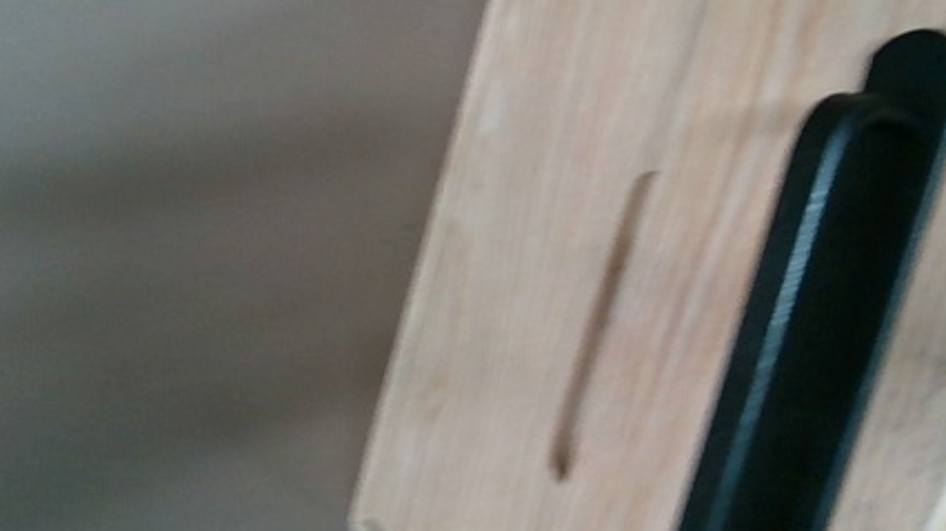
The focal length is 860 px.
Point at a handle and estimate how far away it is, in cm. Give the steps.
Location: (869, 154)
Endpoints: (743, 320), (878, 364)
Apparent size = √((878 − 743)² + (364 − 320)²) = 142 px
Actual size ≈ 3.4 cm
Distance = focal length × actual size / apparent size = 860 × 3.4 / 142 = 20.6 cm
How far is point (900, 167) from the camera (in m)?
0.201
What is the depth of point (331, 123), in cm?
41.8
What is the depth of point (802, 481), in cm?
20.9
